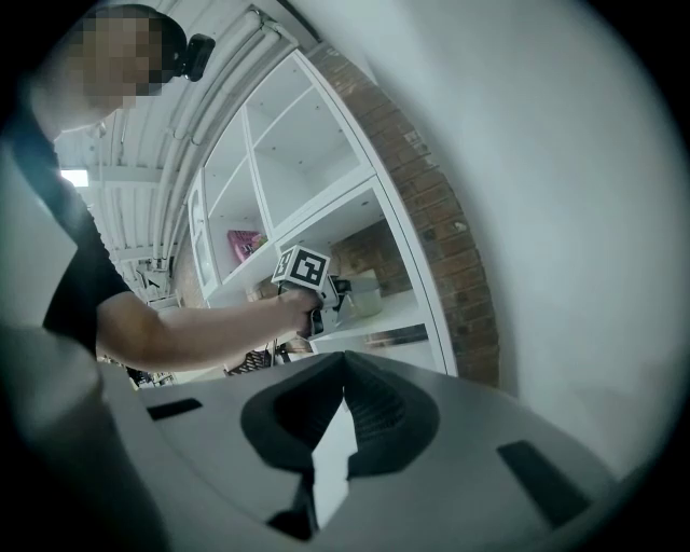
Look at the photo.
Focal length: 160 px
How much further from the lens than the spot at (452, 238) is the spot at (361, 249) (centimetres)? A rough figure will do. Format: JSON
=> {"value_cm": 14}
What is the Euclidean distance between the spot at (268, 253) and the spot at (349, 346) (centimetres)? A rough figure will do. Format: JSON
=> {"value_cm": 37}
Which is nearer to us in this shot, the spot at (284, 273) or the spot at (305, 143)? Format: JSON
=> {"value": "spot at (284, 273)"}
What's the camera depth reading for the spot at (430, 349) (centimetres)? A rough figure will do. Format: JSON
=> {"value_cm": 45}
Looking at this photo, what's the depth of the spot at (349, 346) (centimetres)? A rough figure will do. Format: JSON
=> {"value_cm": 48}
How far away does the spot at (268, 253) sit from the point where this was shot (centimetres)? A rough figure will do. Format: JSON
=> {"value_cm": 45}
